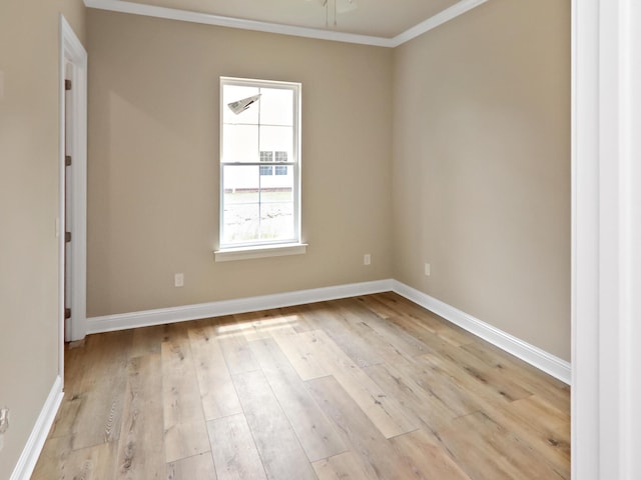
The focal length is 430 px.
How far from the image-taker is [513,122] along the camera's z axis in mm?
3184

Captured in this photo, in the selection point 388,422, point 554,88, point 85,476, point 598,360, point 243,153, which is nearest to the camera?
point 598,360

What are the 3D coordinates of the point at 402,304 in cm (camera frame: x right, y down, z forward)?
(85, 67, 445)

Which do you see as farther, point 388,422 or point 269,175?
point 269,175

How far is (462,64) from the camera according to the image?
12.1 ft

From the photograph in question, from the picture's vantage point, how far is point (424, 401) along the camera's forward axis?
2631 millimetres

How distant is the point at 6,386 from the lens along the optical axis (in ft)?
5.75

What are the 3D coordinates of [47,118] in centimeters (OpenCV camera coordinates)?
(-149, -66, 232)

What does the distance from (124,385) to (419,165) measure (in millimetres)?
3258

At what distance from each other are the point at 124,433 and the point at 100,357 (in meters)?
1.12

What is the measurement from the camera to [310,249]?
14.7ft

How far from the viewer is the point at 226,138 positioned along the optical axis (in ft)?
13.4

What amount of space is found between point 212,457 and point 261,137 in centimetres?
298

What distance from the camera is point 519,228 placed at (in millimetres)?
3199

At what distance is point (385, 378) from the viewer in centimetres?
293

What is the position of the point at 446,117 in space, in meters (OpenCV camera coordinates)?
(1.16, -1.13, 3.92)

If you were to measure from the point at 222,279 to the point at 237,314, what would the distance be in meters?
0.38

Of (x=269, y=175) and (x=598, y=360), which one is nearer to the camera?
(x=598, y=360)

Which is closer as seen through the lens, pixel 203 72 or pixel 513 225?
pixel 513 225

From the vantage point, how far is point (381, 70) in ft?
15.2

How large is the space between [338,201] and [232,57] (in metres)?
1.74

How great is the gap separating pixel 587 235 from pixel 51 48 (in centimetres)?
286

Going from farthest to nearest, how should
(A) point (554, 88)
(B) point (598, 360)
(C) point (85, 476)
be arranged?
(A) point (554, 88), (C) point (85, 476), (B) point (598, 360)
